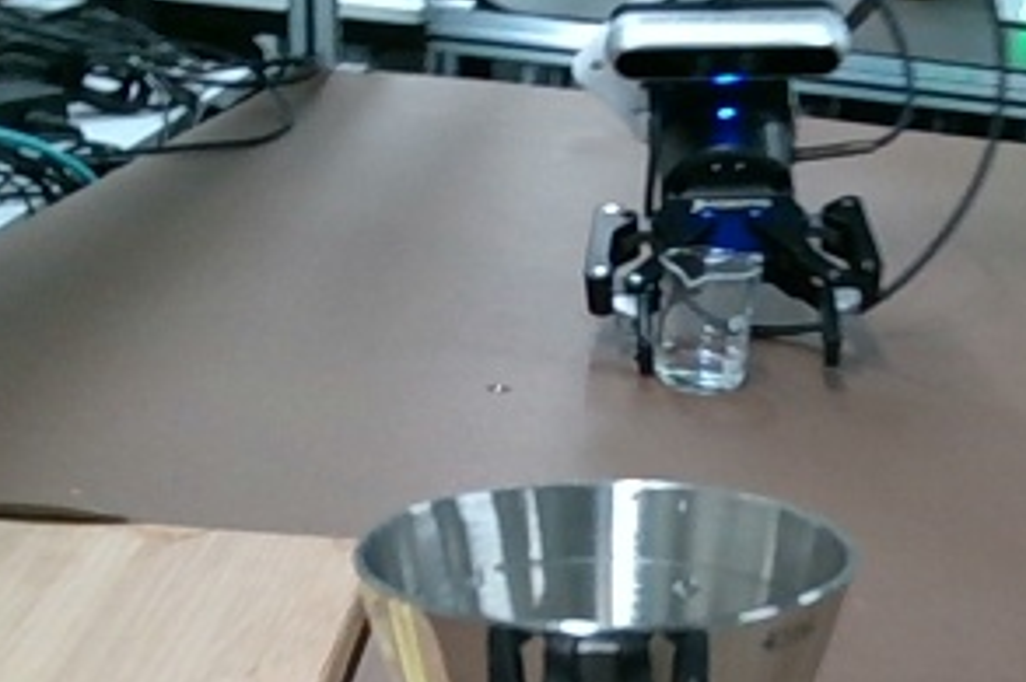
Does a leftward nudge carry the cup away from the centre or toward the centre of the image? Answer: toward the centre
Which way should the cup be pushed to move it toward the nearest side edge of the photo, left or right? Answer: right
